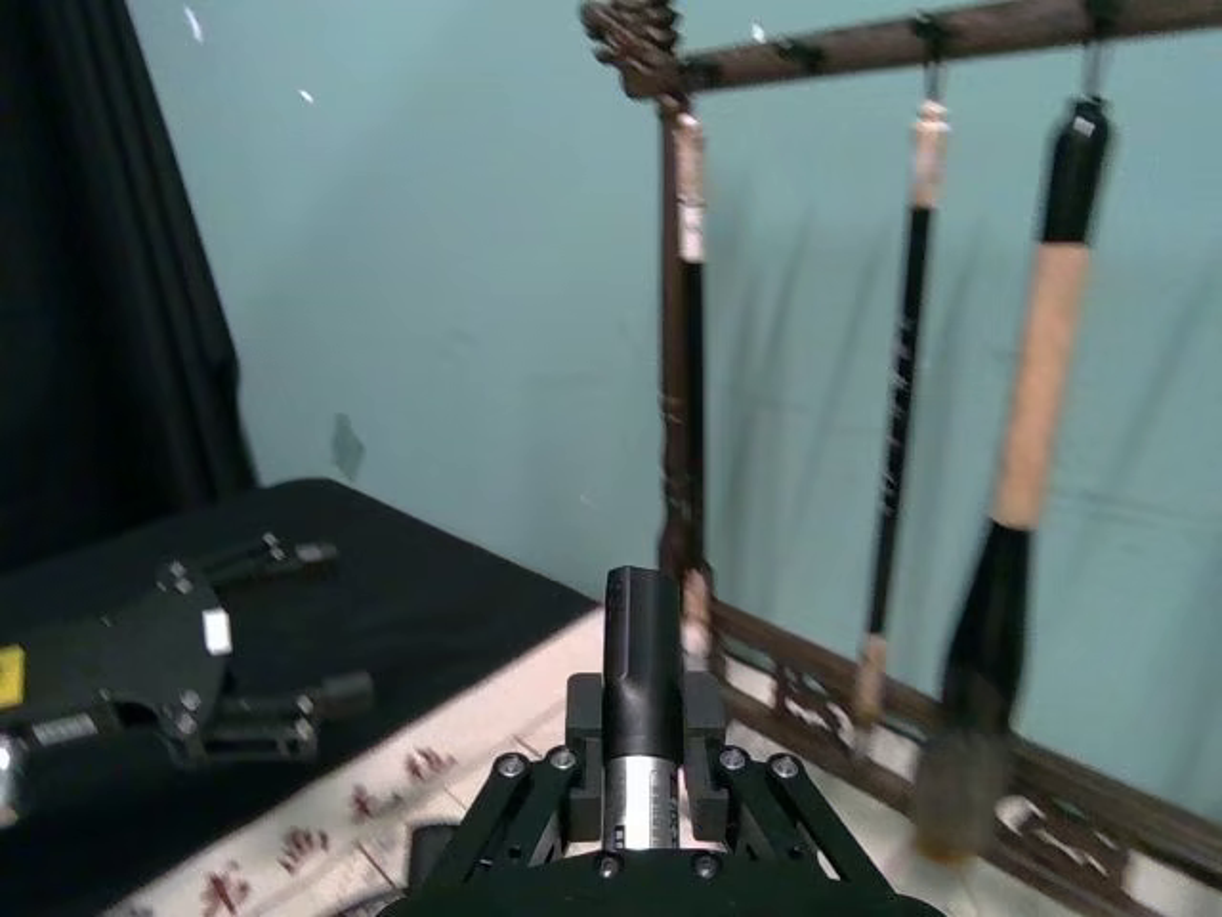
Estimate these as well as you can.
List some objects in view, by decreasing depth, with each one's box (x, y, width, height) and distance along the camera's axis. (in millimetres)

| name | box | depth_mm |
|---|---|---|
| black curtain | [0, 0, 254, 571] | 868 |
| large calligraphy brush | [911, 42, 200, 820] | 248 |

